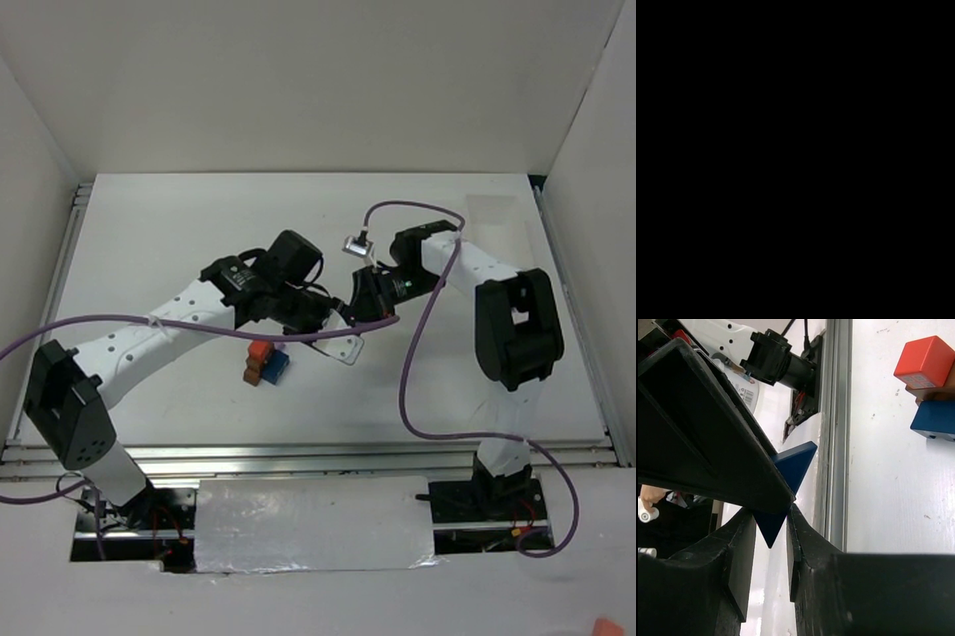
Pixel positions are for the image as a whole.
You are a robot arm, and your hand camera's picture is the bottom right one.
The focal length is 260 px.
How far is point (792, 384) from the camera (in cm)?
52.1
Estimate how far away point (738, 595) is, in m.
0.10
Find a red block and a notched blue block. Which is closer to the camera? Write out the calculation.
Red block: pixel (925, 360), depth ≈ 19.8 cm
Notched blue block: pixel (950, 421), depth ≈ 22.4 cm
Depths: 19.8 < 22.4
Answer: red block
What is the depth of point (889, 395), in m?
0.34
